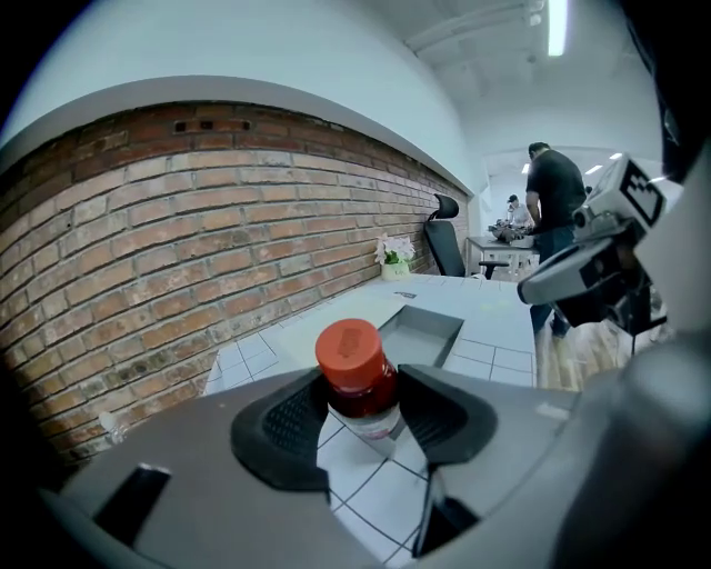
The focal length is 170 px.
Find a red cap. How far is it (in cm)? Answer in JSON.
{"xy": [349, 348], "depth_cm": 6.7}
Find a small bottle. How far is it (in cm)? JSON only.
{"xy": [361, 378], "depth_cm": 6.4}
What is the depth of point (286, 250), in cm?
49.5
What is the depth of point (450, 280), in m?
0.622
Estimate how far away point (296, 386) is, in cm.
6.6
